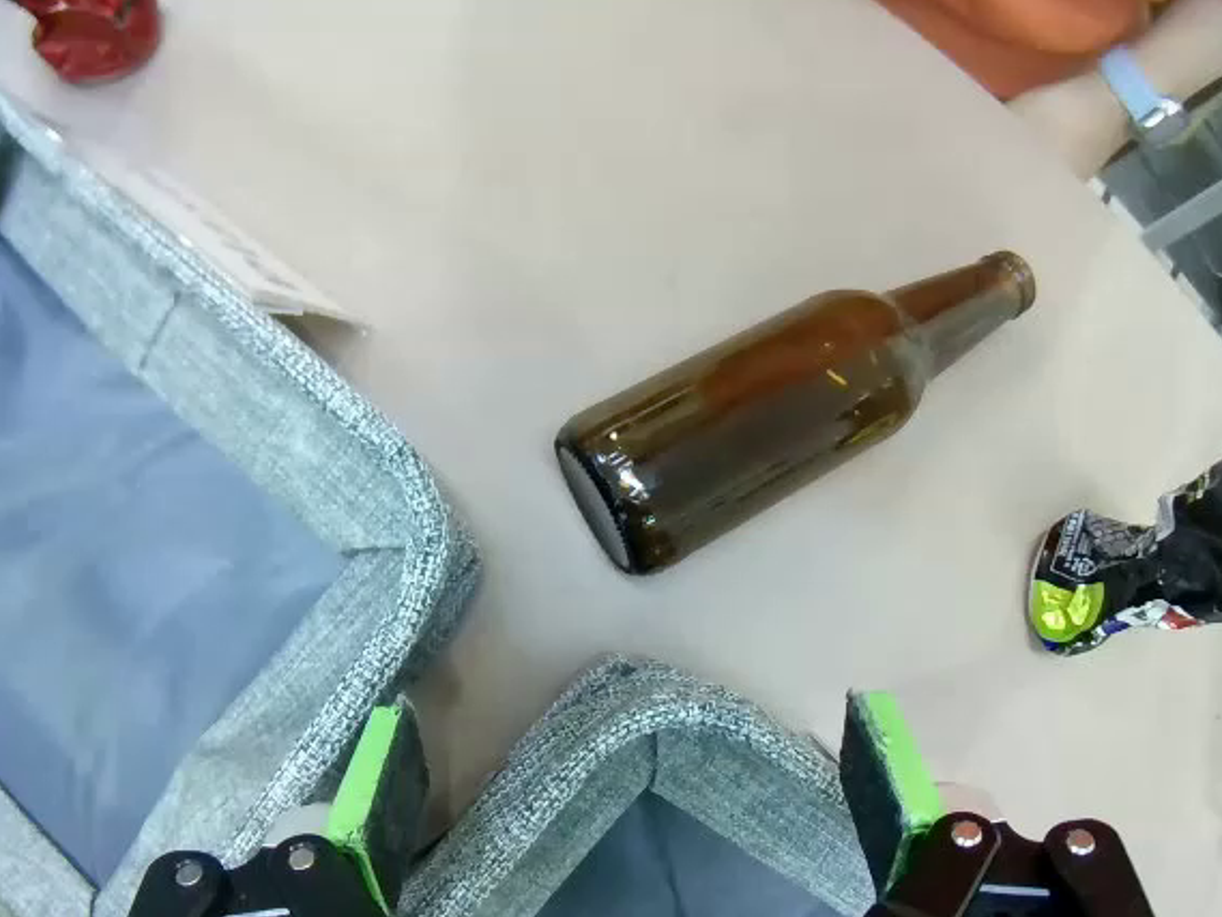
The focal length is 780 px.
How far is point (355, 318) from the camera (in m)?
0.262
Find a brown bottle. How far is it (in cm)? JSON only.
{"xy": [686, 454], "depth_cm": 22.0}
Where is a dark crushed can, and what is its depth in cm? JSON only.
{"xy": [1216, 559], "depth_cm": 18.6}
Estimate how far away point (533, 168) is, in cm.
27.9
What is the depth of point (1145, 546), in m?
0.230
